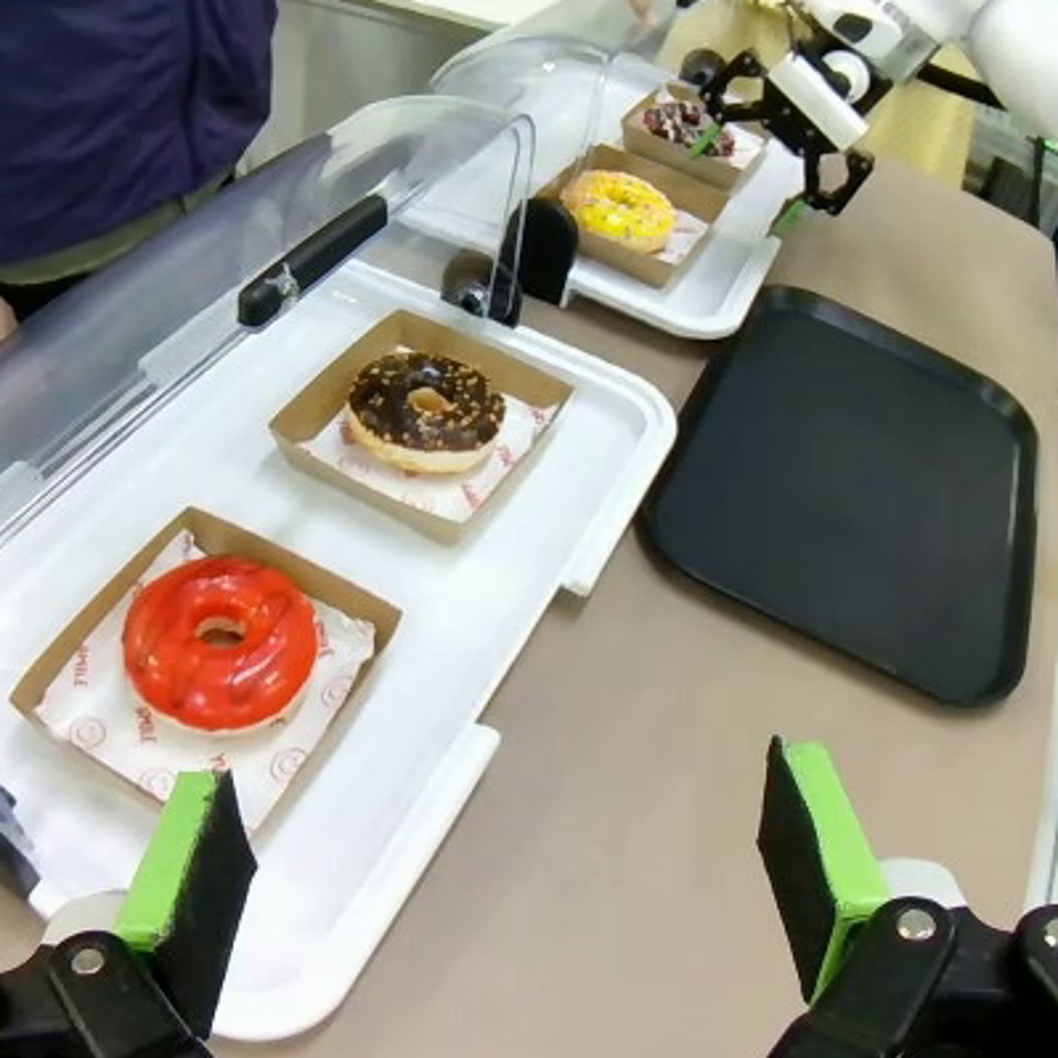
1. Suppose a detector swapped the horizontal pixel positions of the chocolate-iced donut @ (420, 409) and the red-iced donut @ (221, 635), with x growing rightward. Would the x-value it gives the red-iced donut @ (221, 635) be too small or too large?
Too large.
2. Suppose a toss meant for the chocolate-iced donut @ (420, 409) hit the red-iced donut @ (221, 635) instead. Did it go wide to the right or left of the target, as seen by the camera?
Left.
